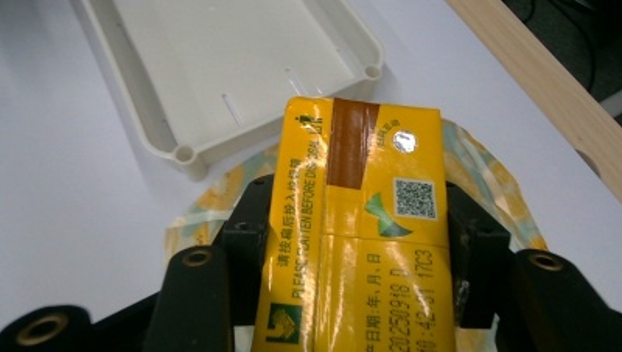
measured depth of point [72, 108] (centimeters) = 29.3
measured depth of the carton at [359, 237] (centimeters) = 7.7
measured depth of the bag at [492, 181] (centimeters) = 25.2
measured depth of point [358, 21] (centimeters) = 29.5
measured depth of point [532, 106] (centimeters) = 32.0
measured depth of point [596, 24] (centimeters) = 133.2
